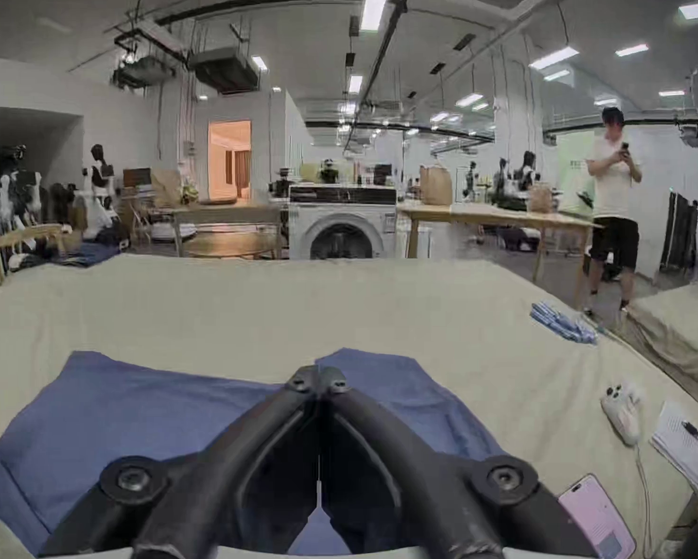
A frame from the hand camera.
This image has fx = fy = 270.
Estimate how far from the lens the spot at [224, 313] is. (Unit: m) Reply in plain English. -> Around 0.57m.
Estimate how far from the lens the spot at [486, 282] is. (Unit: m) Reply in plain English. -> Around 0.84m.
Estimate how far from the lens the spot at [533, 147] is. (Unit: m) Reply in plain English. -> Around 4.88m.
Estimate how far from the lens the spot at [538, 237] is. (Unit: m) Reply in plain English. -> Around 3.49m.
Estimate how far from the lens the spot at [109, 307] is. (Unit: m) Reply in plain English. -> Around 0.50m.
Estimate how far from the lens the spot at [227, 247] is. (Unit: m) Reply in plain English. -> Around 1.69m.
depth of the spot at [316, 207]
(Unit: m) Reply in plain English. -> 1.36m or so.
